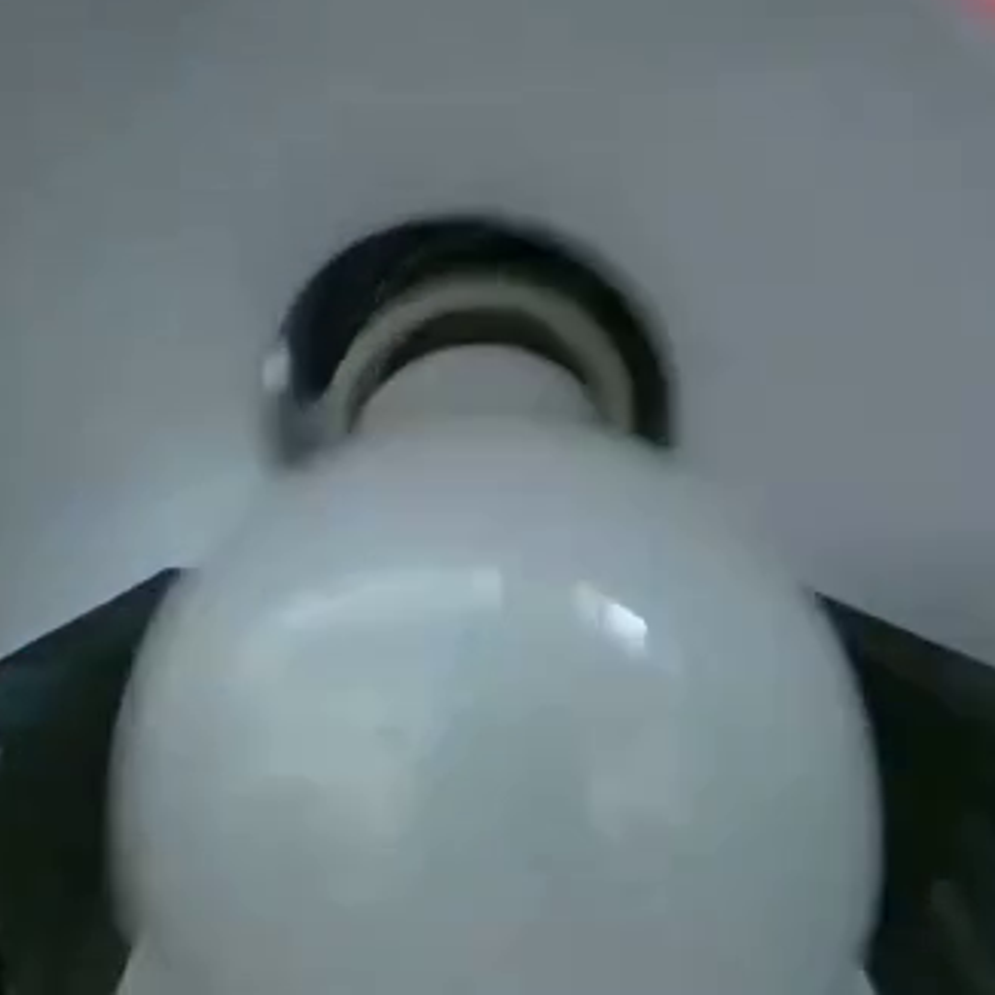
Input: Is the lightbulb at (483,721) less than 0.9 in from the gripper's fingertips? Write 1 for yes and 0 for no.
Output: 0
